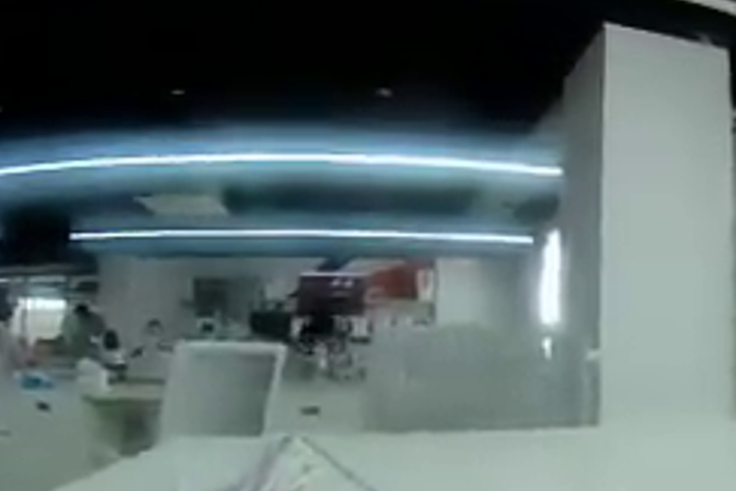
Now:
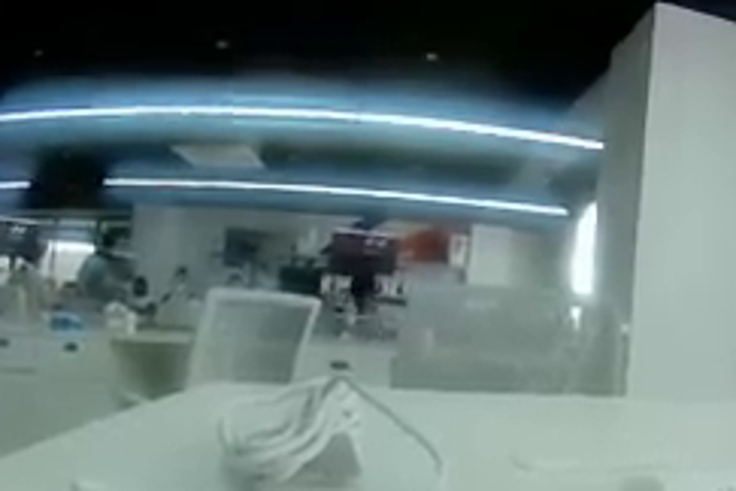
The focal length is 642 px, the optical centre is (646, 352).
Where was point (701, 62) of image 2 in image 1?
[654, 81]
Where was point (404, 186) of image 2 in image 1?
[366, 224]
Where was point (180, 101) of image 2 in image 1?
[140, 151]
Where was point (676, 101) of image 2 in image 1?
[631, 122]
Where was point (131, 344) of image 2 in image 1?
[103, 400]
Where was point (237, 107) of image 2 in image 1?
[197, 154]
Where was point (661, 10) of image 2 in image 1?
[611, 32]
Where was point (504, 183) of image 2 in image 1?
[466, 215]
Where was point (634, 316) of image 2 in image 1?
[602, 342]
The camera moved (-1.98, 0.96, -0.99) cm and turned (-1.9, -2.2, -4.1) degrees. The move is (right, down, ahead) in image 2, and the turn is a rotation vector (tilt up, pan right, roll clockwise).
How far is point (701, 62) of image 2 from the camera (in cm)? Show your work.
In image 1: (654, 81)
Lens distortion: too large to triangulate
Depth: about 283.8 cm
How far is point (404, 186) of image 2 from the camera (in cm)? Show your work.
In image 1: (366, 224)
Lens distortion: too large to triangulate
Depth: about 442.2 cm
